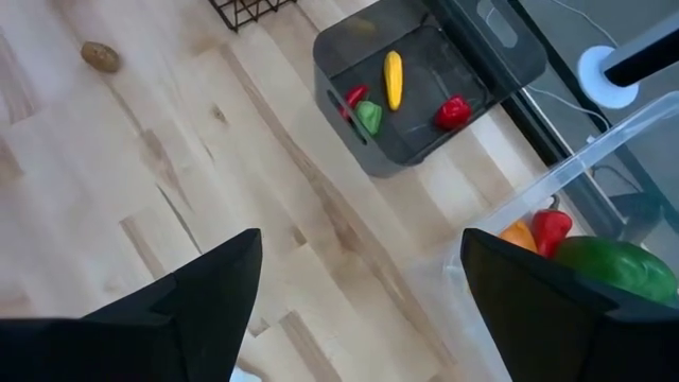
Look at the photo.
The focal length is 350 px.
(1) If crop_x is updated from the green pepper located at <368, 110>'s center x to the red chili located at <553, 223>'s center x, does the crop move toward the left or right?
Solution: right
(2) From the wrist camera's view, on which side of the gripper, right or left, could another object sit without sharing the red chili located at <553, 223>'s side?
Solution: left
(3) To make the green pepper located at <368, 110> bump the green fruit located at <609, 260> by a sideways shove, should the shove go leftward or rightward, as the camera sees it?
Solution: rightward
